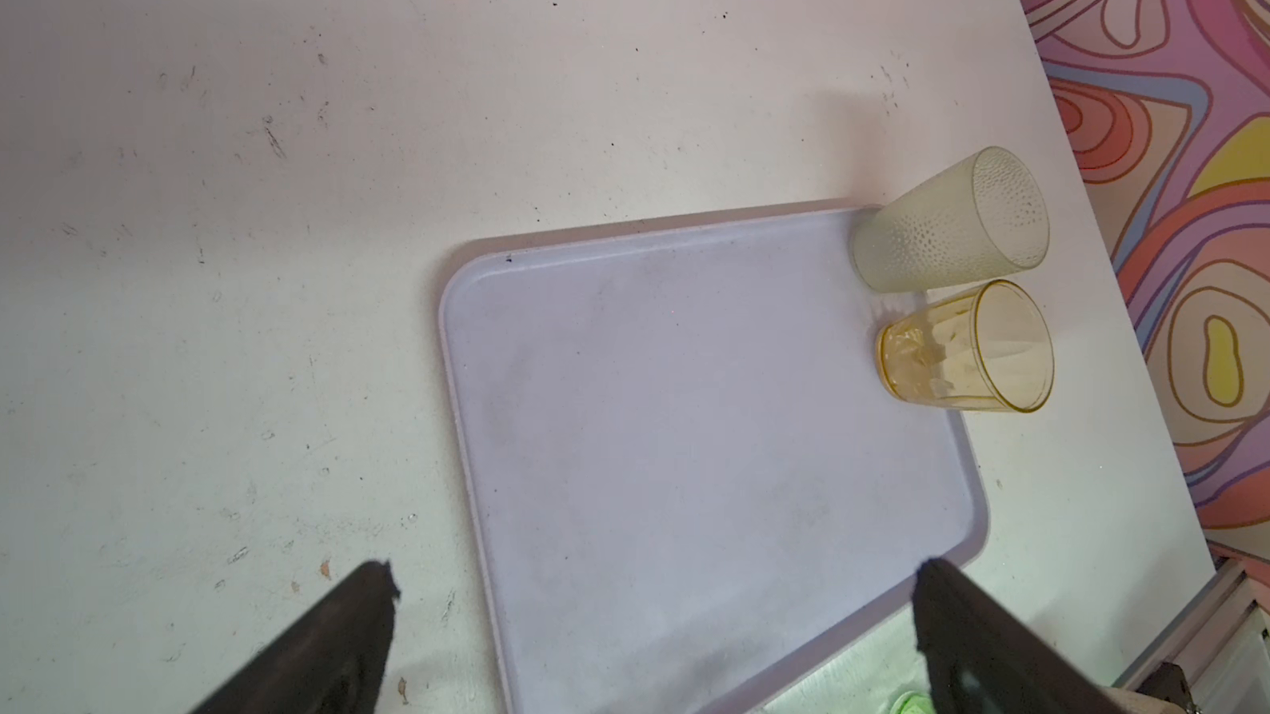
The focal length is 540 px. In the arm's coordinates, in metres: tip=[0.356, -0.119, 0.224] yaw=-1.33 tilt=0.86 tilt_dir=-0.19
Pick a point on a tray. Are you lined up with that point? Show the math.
Tray: at (709, 489)
Where the gripper would land if lowered straight down: (469, 514)
Error right in the image ≈ 0.145 m
Error up in the image ≈ 0.008 m
Image right, in the arm's axes = (cos(yaw), sin(yaw)) = (cos(-1.33), sin(-1.33)) = (0.238, -0.971)
Image up, in the arm's axes = (-sin(yaw), cos(yaw)) = (0.971, 0.238)
Move = error right × image right + error up × image up = 0.145 × (0.238, -0.971) + 0.008 × (0.971, 0.238) = (0.042, -0.139) m
Goal = tip + move = (0.356, -0.119) + (0.042, -0.139) = (0.398, -0.258) m
Length of the move = √(0.042² + (-0.139)²) = 0.145 m
Lined up (within 0.02 m)? 0.145 ≥ 0.02, so no
